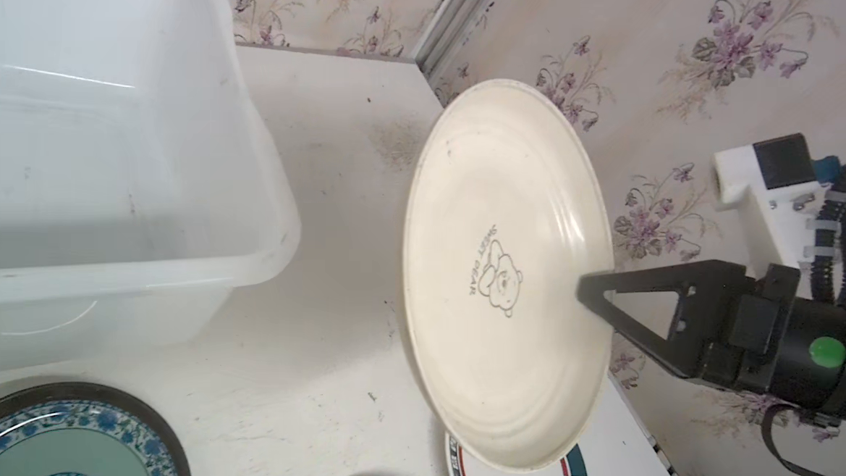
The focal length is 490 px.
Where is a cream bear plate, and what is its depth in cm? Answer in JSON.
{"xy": [504, 212], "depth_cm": 29.1}
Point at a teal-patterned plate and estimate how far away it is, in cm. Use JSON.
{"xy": [61, 469], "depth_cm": 30.6}
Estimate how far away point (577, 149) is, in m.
0.316
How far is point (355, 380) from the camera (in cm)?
44.8
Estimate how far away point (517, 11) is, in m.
0.727
